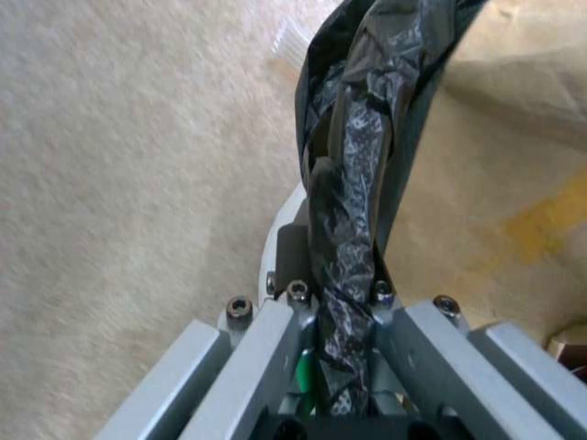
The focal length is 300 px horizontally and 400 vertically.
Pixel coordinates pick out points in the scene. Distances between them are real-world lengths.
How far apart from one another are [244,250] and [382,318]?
9.63 inches

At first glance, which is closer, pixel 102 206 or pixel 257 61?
pixel 102 206

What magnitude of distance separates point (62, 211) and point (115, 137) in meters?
0.068

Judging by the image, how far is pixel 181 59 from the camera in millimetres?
323

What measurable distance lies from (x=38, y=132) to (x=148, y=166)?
0.294ft

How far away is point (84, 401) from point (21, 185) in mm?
147

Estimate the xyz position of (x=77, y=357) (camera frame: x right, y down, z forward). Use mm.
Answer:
(-184, 88, 252)

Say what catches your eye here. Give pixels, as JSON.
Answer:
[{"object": "black bag", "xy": [348, 183]}]

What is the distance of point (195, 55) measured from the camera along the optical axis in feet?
1.083

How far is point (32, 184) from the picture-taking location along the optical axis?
0.253 meters

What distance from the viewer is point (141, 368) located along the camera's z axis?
272 mm

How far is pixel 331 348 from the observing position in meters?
0.091

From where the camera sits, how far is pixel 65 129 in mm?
269

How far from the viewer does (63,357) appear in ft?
0.814

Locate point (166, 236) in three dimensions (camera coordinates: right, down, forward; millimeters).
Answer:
(-125, 13, 294)

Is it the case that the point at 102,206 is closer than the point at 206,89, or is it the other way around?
the point at 102,206

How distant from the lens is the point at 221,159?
327 mm

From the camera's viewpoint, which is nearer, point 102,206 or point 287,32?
point 102,206
